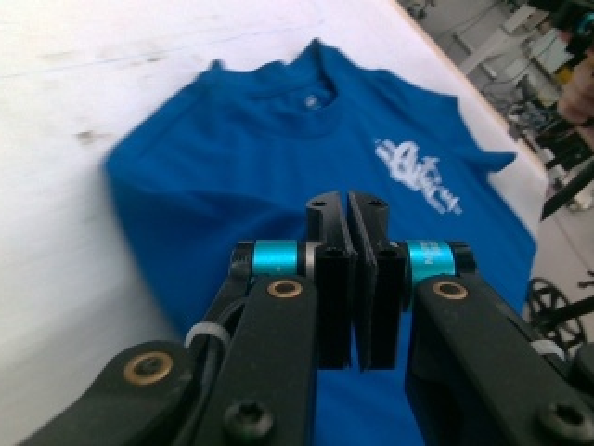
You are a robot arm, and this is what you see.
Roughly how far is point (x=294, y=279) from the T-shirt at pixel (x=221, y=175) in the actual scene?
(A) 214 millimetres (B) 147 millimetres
B
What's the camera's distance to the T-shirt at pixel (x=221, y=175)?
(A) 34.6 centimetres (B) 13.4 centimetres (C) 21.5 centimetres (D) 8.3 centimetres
C
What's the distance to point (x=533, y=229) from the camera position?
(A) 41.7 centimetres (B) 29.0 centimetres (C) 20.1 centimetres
A
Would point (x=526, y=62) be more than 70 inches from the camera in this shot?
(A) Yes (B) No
A
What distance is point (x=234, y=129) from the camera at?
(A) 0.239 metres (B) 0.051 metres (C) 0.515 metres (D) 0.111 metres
A
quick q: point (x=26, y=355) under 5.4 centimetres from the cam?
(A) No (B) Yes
A
